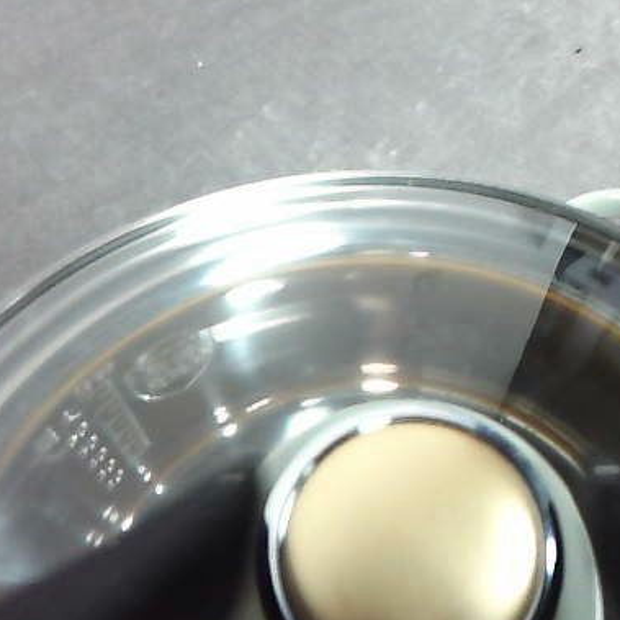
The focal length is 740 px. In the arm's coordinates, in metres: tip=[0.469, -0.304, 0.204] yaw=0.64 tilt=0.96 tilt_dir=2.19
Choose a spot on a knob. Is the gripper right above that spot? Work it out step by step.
Knob: pixel (417, 553)
Where the gripper would land: (420, 475)
Offset right in the picture ≈ -0.001 m
Offset up in the picture ≈ -0.018 m
Picture right, in the arm's axes = (cos(yaw), sin(yaw)) = (cos(0.64), sin(0.64)) = (0.802, 0.597)
Picture up, in the arm's axes = (-sin(yaw), cos(yaw)) = (-0.597, 0.802)
Move = offset right * picture right + offset up * picture up = -0.001 * (0.802, 0.597) + (-0.018) * (-0.597, 0.802) = (0.010, -0.015) m
Target = tip + move = (0.469, -0.304) + (0.010, -0.015) = (0.479, -0.319) m
Length of the move = sqrt(0.010^2 + (-0.015)^2) = 0.018 m
Lined up (within 0.02 m)? 0.018 < 0.02, so yes
